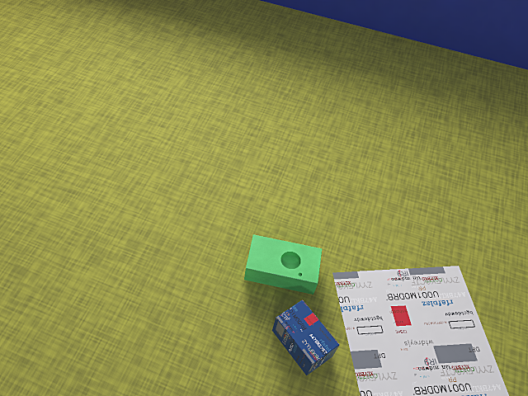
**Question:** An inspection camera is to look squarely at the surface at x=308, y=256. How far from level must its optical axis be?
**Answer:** 90°

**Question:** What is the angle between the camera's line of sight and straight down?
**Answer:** 36°

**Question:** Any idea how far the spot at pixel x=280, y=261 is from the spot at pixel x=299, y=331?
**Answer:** 0.117 metres

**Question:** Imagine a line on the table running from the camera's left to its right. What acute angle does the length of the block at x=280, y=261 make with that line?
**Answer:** 10°

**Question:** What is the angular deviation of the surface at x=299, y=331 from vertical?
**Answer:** 90°

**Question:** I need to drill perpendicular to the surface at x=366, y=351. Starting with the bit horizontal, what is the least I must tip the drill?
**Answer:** 90°

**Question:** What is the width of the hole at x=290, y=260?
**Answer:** 0.031 metres

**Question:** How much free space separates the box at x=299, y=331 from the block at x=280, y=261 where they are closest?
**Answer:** 0.037 metres

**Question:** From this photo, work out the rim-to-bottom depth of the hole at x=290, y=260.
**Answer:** 0.012 metres

